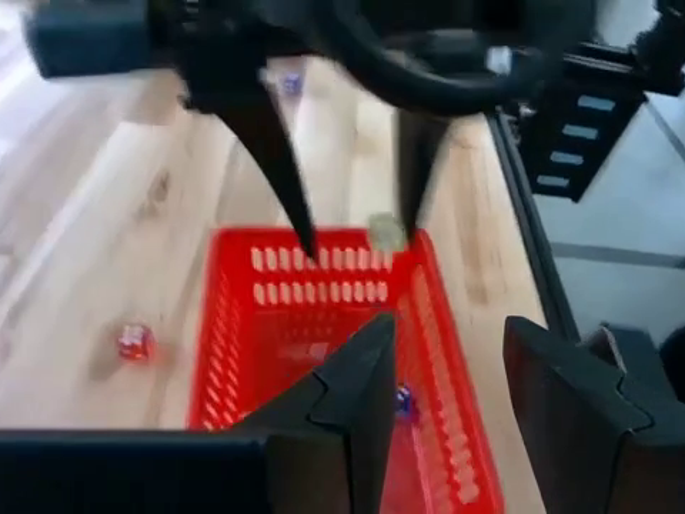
The red basket at x=287, y=304: which way does the red die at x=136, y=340 have to move to get there, right or left?
Right.

Does pushing the gripper 20 cm ahead make its fingertips overshoot the red die? Answer yes or no.
Yes.

